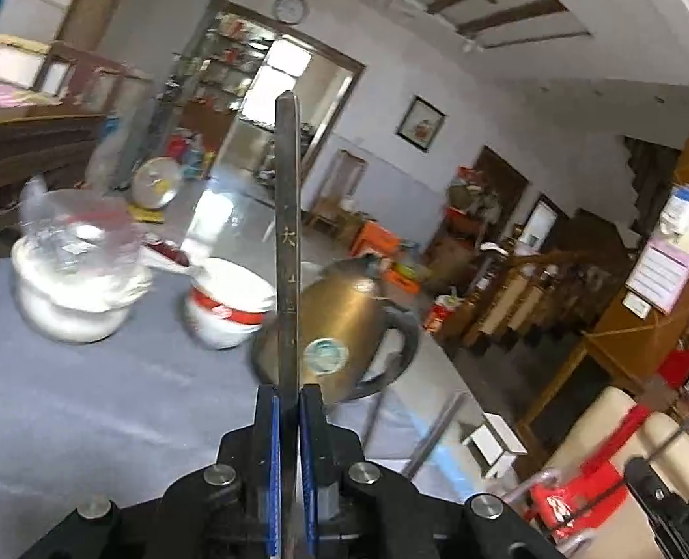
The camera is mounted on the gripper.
How far does the camera sit from pixel [34, 429], in metres? No need to be exact.
=> 0.3
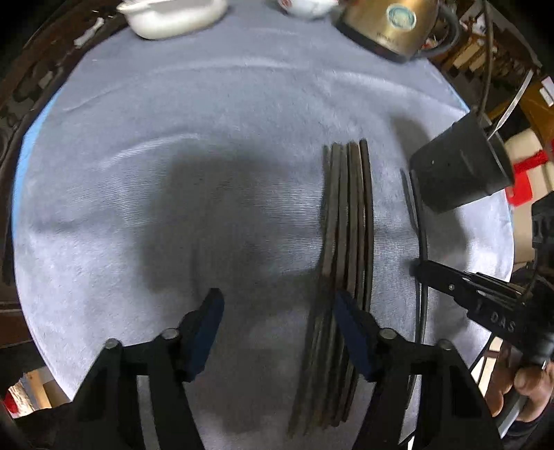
How far does the camera sit from pixel [133, 342], in metres? No need to be exact.
=> 0.1
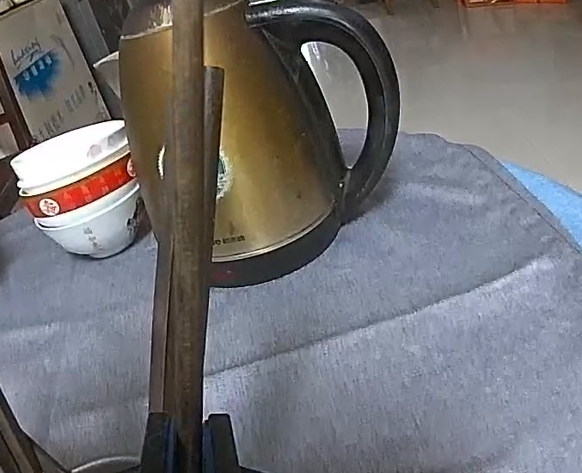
How far does the camera sit from pixel [248, 46], in metres? No need to be exact.
=> 0.3
